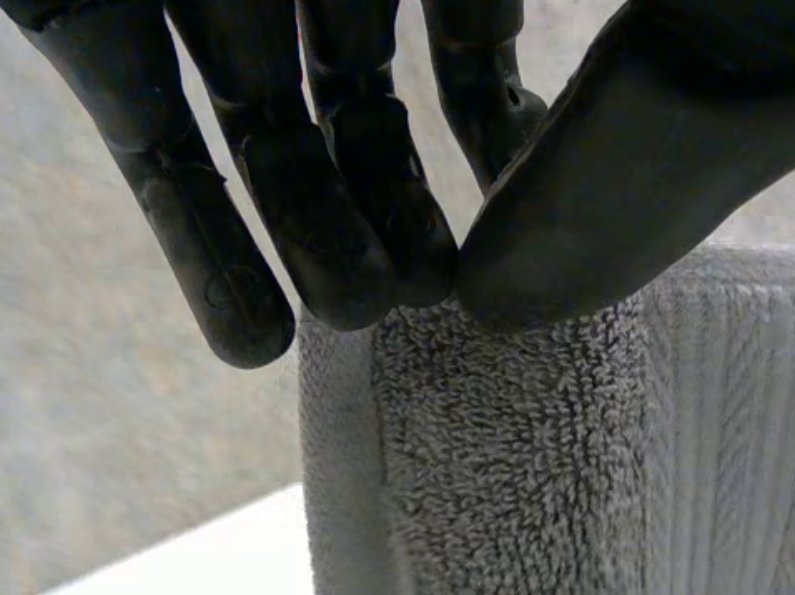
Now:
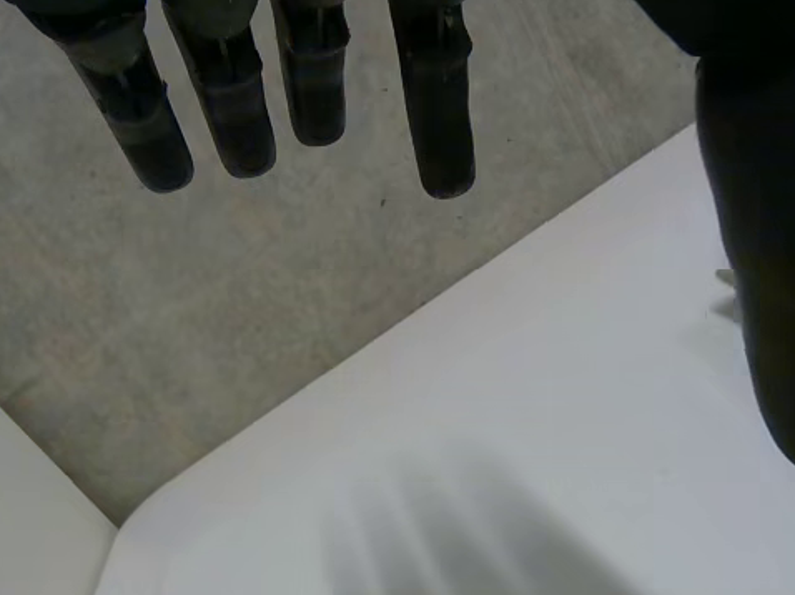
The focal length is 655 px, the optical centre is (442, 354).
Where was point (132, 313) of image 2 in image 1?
[16, 439]
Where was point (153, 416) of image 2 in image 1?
[4, 544]
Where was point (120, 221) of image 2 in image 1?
[33, 355]
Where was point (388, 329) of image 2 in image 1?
[260, 497]
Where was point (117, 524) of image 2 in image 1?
out of view
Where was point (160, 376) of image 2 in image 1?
[24, 505]
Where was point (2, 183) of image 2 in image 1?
out of view
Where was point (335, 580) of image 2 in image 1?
out of view
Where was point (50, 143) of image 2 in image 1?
out of view
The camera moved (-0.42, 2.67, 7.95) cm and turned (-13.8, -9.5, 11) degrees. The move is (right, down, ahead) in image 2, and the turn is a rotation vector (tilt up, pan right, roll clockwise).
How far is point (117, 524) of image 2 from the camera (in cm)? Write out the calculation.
Match in image 1: out of view, so can't triangulate
Depth by eye ≈ 57.8 cm
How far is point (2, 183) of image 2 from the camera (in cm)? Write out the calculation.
Match in image 1: out of view, so can't triangulate
Depth by eye ≈ 49.5 cm
